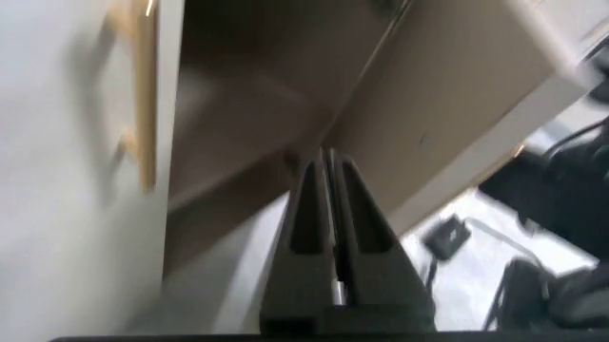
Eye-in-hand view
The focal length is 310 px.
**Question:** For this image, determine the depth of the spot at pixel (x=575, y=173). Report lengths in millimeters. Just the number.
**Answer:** 199

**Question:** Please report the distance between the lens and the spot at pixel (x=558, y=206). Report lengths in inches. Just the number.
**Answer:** 8.3

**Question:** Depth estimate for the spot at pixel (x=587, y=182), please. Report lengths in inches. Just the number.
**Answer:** 7.7

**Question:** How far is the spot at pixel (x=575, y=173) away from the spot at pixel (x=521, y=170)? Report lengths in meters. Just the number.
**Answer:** 0.031

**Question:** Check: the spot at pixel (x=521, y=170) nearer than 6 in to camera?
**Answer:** No.

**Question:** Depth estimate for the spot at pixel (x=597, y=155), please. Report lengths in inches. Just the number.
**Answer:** 7.5

